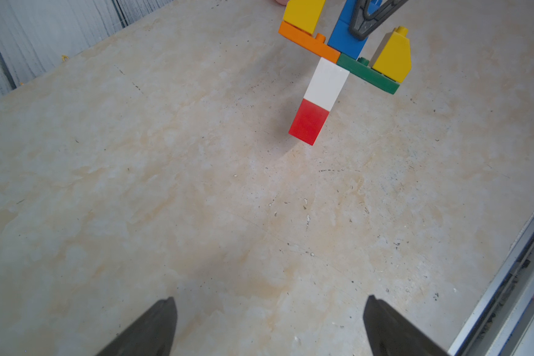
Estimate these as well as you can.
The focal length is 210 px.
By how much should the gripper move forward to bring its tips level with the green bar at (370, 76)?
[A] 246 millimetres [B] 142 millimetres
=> B
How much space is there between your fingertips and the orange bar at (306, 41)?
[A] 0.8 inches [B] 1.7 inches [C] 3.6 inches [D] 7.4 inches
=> D
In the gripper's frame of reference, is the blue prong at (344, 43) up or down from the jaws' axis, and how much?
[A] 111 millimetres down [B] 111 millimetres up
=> B
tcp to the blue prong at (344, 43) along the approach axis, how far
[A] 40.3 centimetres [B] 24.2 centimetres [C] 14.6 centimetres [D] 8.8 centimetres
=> C
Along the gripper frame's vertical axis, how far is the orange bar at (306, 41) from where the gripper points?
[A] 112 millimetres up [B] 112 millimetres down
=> A
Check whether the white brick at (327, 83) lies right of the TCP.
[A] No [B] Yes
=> B
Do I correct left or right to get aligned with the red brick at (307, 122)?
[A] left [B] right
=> B
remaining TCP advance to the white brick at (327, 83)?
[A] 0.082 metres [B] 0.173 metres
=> B
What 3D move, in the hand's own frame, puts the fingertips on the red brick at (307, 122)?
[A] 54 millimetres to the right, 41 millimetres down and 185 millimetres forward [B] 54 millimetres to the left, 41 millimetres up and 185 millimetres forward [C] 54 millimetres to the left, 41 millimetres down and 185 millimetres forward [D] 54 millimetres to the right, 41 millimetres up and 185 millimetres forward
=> D
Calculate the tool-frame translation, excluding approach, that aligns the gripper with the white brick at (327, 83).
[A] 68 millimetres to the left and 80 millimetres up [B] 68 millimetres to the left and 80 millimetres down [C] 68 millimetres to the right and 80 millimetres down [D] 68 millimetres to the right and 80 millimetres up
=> D
